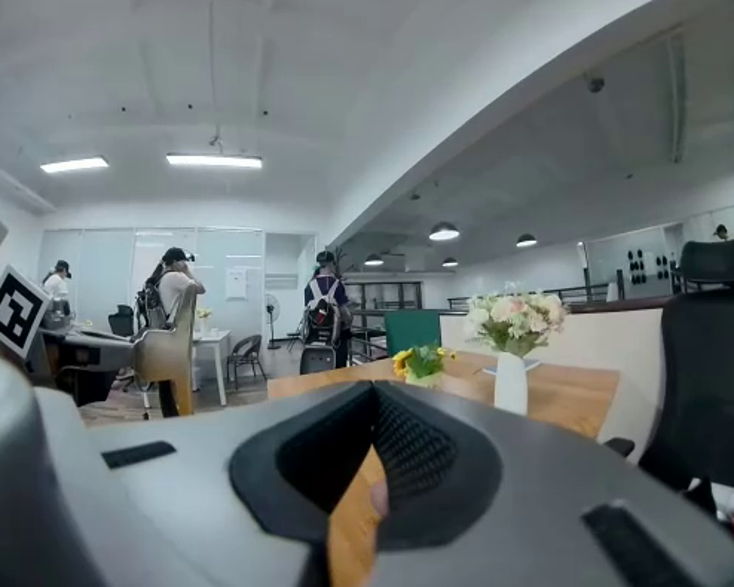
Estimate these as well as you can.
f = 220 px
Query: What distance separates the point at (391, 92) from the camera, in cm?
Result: I'd say 183.5 cm.
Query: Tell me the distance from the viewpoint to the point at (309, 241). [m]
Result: Somewhere near 4.094 m.
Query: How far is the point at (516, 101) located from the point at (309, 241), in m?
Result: Roughly 3.777 m in a straight line.
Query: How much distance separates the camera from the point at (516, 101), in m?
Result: The camera is 0.850 m from the point at (516, 101).
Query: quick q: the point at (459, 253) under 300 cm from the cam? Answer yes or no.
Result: No.
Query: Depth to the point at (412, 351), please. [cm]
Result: 74.0 cm or so.
